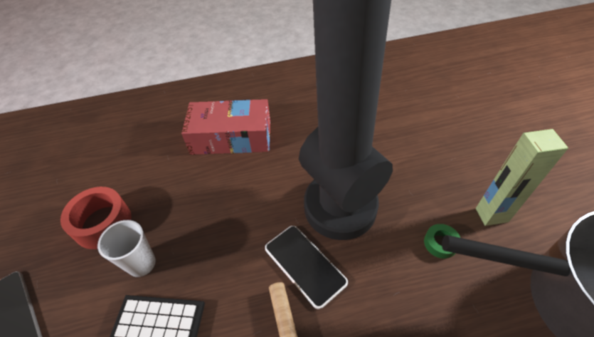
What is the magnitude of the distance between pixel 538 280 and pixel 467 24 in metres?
2.114

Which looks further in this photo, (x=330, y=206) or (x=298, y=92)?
(x=298, y=92)

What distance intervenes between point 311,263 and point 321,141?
0.724 feet

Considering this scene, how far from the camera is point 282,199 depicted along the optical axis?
715mm

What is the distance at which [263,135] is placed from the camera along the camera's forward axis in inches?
29.60

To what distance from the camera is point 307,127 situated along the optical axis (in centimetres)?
83.4

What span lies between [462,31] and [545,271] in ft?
2.562

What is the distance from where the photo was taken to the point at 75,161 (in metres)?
0.796

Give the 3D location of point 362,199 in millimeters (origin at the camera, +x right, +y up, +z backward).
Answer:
(104, -50, -582)

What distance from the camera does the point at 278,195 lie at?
720 millimetres

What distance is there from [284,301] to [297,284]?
4.1cm

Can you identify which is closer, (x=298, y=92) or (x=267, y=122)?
(x=267, y=122)

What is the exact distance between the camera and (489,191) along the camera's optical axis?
2.081 feet

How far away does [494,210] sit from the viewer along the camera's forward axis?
625 millimetres

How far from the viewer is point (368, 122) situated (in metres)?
0.471

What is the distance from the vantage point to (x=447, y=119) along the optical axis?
0.835m

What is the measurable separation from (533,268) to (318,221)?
319 millimetres

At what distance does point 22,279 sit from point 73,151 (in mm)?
298

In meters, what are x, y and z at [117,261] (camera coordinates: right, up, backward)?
(-0.273, -0.142, -0.558)

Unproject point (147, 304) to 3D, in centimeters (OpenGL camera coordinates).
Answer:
(-23.5, -21.4, -57.8)

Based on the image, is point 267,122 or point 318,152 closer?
point 318,152
